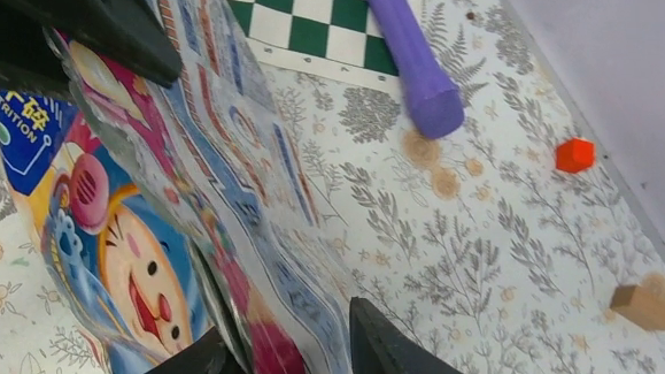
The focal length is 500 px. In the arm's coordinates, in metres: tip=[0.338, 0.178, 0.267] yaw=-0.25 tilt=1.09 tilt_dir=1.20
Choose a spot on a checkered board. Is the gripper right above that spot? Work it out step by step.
Checkered board: at (300, 7)
Where the gripper would land: (232, 335)
Gap right in the image ≈ 0.054 m
Gap up in the image ≈ 0.306 m
Image right, in the arm's axes = (cos(yaw), sin(yaw)) = (cos(-0.25), sin(-0.25)) = (0.969, -0.247)
Image up, in the arm's axes = (-sin(yaw), cos(yaw)) = (0.247, 0.969)
Move = gap right * image right + gap up * image up = 0.054 * (0.969, -0.247) + 0.306 * (0.247, 0.969) = (0.128, 0.283) m
New position = tip + move = (0.338, 0.178) + (0.128, 0.283) = (0.466, 0.461) m
Length of the move = sqrt(0.128^2 + 0.283^2) = 0.311 m
Lined up (within 0.02 m)? 0.311 >= 0.02, so no
